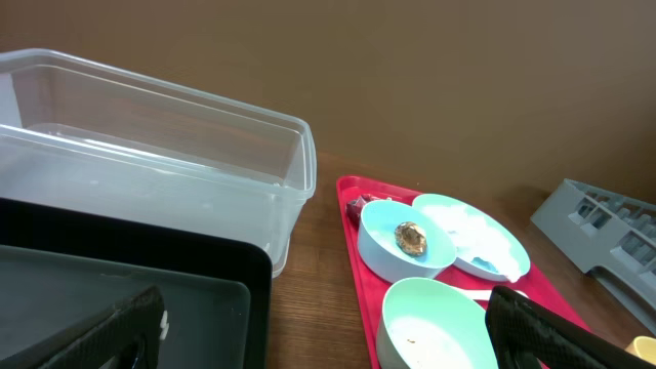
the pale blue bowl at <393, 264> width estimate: 4.3 inches
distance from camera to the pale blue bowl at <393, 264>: 13.8 inches
